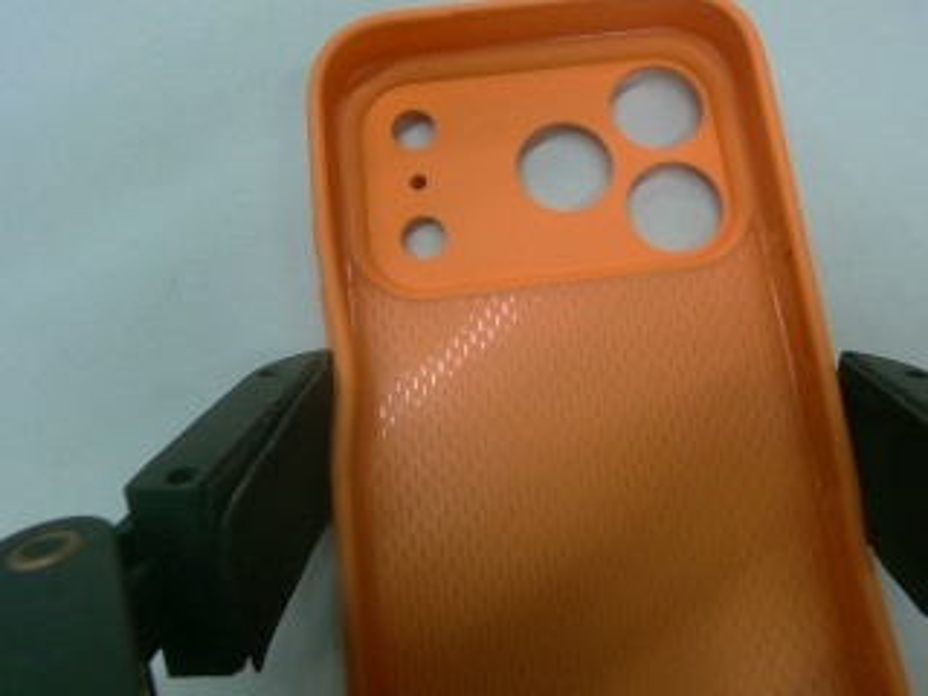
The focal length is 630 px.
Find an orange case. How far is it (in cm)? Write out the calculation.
Position in the image: (601, 529)
Opposite edges: (337, 372), (826, 339)
Size in pixels = √((826 − 337)² + (372 − 339)²) = 490 px
Real size ≈ 6.7 cm
Depth = focal length × real size / size in pixels = 630 × 6.7 / 490 = 8.6 cm
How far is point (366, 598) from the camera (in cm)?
8.3
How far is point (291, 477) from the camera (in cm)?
7.3
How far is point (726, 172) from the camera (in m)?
0.097
